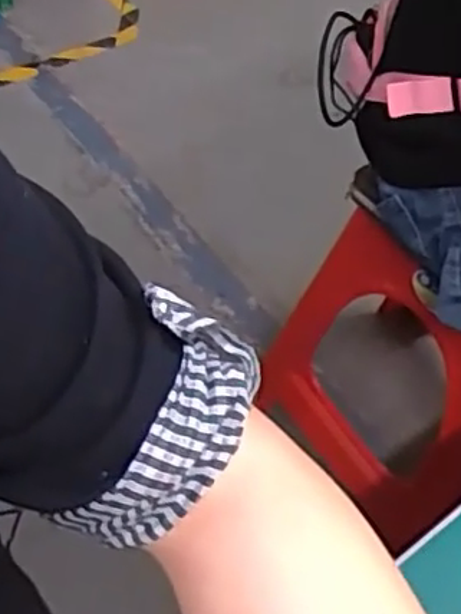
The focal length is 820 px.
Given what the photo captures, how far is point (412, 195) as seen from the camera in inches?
31.85

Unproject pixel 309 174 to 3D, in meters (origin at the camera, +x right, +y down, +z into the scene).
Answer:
(0.157, -0.267, 1.641)

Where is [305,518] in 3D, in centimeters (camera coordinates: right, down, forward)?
(2.5, 7.4, 32.1)

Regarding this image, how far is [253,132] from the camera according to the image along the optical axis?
159.3cm

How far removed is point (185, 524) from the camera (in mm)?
339

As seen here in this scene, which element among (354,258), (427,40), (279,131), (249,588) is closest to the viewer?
(249,588)

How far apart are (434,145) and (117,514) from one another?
58.6 centimetres

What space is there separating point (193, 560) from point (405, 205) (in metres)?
0.550

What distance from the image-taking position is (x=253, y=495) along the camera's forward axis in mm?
329

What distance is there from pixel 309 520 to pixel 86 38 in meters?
1.633

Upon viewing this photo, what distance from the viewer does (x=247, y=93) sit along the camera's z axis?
158.8 cm

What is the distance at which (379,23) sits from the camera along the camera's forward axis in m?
0.909

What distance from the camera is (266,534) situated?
1.055 ft

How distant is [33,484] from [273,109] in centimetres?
136.3

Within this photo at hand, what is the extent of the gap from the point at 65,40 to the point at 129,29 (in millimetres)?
150

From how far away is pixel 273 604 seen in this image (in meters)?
0.316

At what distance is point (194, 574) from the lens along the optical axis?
337 mm

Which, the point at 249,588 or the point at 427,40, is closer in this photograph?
the point at 249,588

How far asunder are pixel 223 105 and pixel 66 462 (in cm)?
138.0

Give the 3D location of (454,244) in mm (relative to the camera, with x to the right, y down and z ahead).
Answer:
(198, -60, 765)

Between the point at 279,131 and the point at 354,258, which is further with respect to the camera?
the point at 279,131

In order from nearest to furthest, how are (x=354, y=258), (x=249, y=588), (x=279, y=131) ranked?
(x=249, y=588) → (x=354, y=258) → (x=279, y=131)
